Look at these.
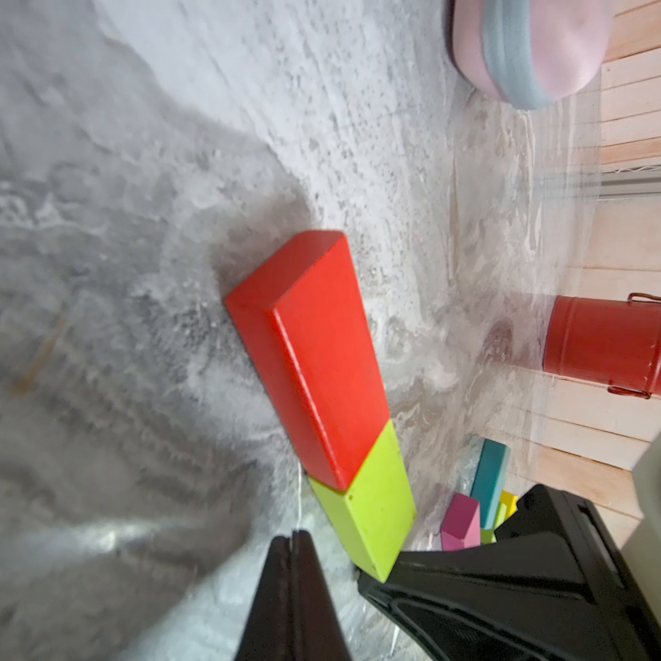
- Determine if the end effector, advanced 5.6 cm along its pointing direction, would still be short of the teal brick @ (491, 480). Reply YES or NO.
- YES
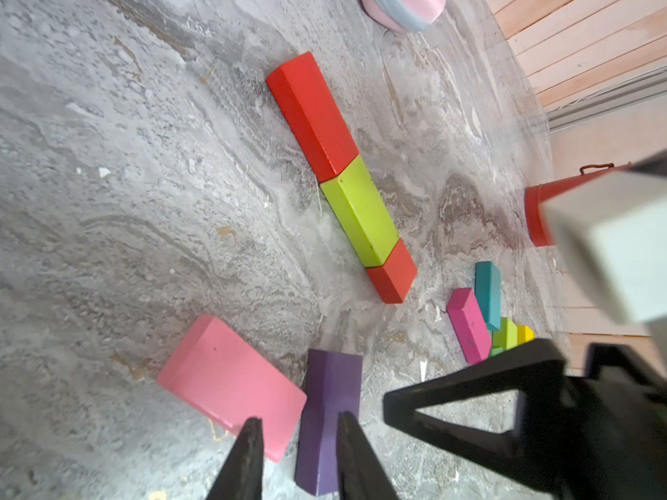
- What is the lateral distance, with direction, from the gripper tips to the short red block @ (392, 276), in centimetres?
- right 6 cm
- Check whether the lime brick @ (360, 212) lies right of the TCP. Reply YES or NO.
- YES
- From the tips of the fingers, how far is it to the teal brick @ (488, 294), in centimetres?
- 28 cm
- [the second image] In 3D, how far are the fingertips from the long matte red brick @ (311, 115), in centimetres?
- 14 cm
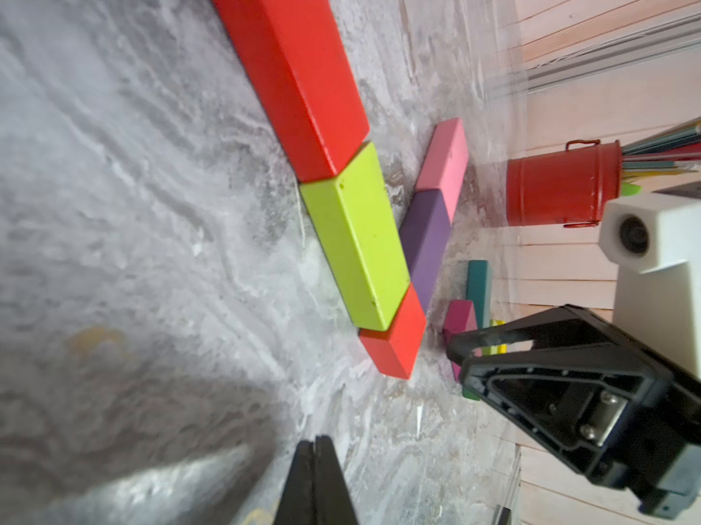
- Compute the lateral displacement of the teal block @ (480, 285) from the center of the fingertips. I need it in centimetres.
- right 14 cm
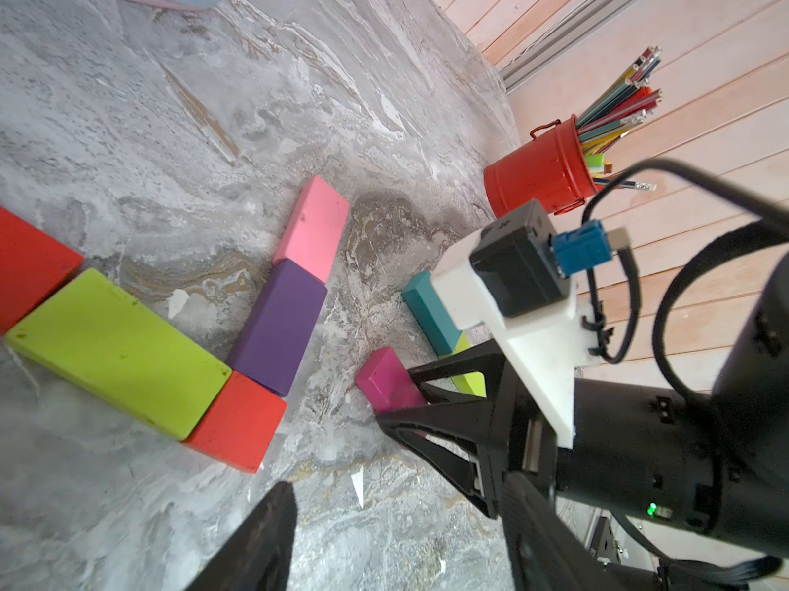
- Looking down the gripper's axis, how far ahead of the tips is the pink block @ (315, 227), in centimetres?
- 13 cm
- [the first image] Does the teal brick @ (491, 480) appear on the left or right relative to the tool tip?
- right
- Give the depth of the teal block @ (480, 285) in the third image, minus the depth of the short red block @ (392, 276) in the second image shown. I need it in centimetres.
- 7 cm
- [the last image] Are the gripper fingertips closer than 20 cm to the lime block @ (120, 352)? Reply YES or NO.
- YES
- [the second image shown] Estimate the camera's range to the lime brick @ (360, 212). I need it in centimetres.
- 18 cm
